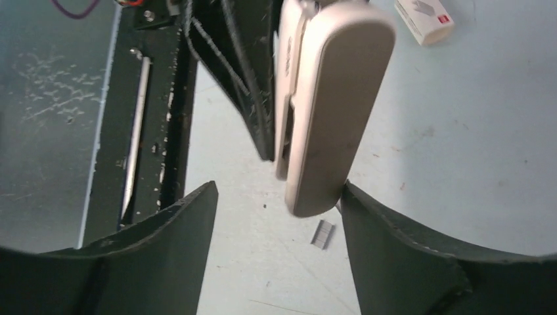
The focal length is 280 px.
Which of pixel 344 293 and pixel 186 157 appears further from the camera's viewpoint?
pixel 186 157

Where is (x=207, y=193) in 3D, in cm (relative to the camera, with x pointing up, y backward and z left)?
(-1.6, -12.9, 3.3)

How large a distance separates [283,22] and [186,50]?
327 millimetres

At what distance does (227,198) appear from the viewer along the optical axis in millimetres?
320

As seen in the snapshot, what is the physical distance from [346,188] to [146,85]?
354 millimetres

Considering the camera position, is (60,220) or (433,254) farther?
(60,220)

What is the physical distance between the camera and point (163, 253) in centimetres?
8.0

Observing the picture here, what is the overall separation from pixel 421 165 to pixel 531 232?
0.096 m

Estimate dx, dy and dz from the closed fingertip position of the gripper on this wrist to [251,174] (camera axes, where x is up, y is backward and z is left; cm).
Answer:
(-0.2, -16.6, 3.1)

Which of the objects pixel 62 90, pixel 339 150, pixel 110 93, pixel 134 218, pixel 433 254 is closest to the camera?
pixel 433 254

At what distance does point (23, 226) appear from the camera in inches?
16.59

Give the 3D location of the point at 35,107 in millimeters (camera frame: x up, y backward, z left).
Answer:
(83, -464, 407)

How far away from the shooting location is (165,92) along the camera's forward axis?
1.234 feet

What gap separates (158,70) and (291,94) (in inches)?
13.25

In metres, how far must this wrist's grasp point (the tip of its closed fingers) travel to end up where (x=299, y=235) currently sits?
0.151

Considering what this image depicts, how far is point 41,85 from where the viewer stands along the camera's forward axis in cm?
46.9

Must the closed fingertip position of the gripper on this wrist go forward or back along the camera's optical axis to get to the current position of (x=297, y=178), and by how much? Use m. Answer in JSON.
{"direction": "back", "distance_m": 0.026}

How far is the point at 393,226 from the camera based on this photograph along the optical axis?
8.9cm

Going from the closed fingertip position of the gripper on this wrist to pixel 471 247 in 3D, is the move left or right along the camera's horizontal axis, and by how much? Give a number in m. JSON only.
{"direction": "right", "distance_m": 0.050}

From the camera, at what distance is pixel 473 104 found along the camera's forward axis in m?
0.253

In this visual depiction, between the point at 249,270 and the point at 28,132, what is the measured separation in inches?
17.45

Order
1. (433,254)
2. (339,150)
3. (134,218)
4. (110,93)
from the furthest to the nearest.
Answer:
1. (110,93)
2. (134,218)
3. (339,150)
4. (433,254)

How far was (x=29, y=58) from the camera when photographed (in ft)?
1.623

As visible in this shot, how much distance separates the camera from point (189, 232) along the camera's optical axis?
0.335ft

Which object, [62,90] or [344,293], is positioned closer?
[344,293]

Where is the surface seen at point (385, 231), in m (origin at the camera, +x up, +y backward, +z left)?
(-0.023, -0.086, -0.032)

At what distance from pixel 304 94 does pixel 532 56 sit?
266 millimetres
